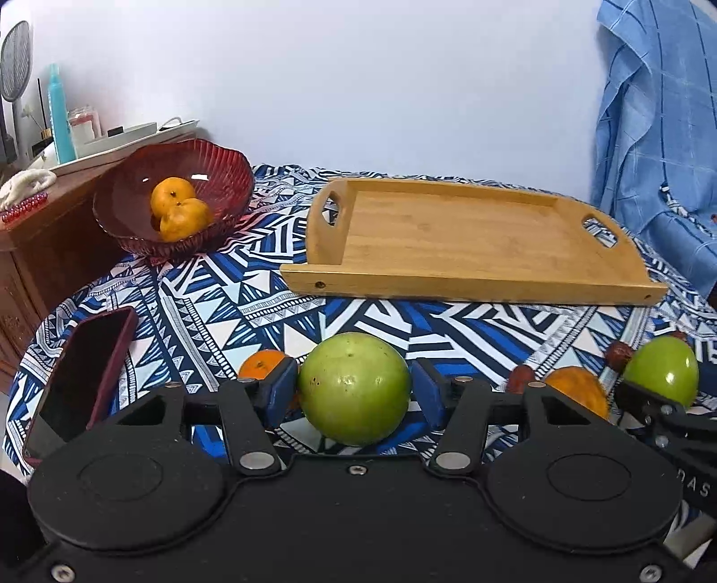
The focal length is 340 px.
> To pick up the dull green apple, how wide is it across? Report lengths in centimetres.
5.1
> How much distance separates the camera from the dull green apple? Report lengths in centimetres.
13.1
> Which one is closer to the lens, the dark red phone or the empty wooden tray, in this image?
dark red phone
